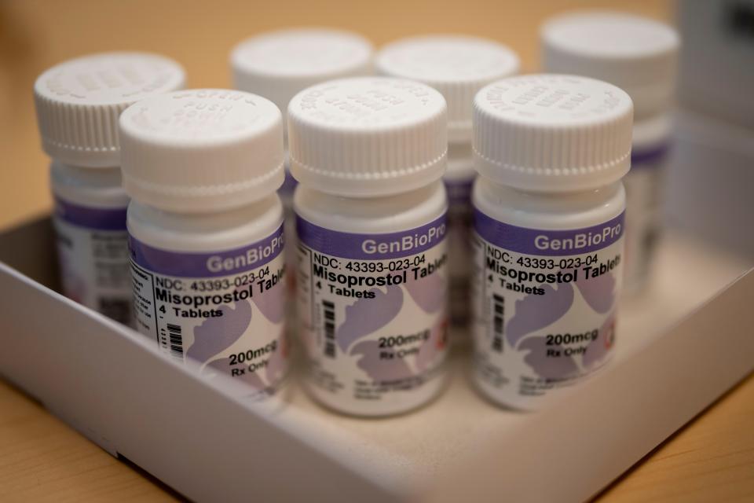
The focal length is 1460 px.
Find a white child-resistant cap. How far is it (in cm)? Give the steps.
Pixel: (202, 150)
Edge pixels: (122, 153), (282, 145)
Size in the image = √((282 − 122)² + (153 − 145)²) = 160 px
True size ≈ 3.6 cm
Distance = focal length × true size ÷ size in the image = 1460 × 3.6 ÷ 160 = 32.9 cm
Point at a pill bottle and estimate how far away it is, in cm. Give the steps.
Pixel: (370, 242)
Edge pixels: (365, 77), (377, 414)
Size in the image = √((377 − 365)² + (414 − 77)²) = 337 px
True size ≈ 7.9 cm
Distance = focal length × true size ÷ size in the image = 1460 × 7.9 ÷ 337 = 34.2 cm
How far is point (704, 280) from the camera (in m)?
0.432
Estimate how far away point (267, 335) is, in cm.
34.7
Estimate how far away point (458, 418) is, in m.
0.369
